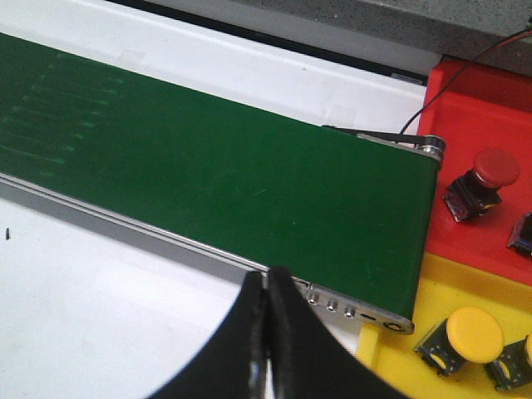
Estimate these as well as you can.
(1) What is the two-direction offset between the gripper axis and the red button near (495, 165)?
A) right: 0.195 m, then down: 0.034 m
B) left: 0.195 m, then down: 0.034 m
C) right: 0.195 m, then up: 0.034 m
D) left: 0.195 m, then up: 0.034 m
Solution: A) right: 0.195 m, then down: 0.034 m
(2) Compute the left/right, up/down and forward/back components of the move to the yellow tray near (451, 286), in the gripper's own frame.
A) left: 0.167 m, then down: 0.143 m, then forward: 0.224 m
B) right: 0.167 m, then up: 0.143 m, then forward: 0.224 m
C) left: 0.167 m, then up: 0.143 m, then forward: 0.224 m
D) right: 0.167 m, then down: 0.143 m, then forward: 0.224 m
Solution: D) right: 0.167 m, then down: 0.143 m, then forward: 0.224 m
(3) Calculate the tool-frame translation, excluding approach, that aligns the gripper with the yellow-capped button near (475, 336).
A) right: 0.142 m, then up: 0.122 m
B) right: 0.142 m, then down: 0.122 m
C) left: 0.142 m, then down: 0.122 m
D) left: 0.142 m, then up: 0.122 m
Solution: B) right: 0.142 m, then down: 0.122 m
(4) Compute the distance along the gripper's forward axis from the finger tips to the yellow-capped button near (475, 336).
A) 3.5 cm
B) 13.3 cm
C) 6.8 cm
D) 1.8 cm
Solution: B) 13.3 cm
